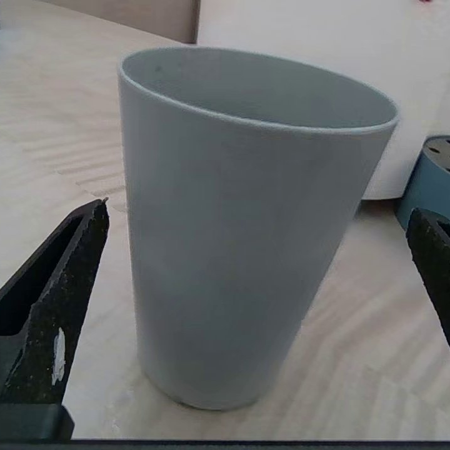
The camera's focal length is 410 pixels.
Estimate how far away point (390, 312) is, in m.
0.212
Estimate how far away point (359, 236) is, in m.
0.272
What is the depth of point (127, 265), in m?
0.214
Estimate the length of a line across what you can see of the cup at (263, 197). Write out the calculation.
Actual size ~ 11.8 cm
Opposite edges: (255, 53), (275, 378)
Size in pixels = sqrt((275 - 255)**2 + (378 - 53)**2) = 326 px
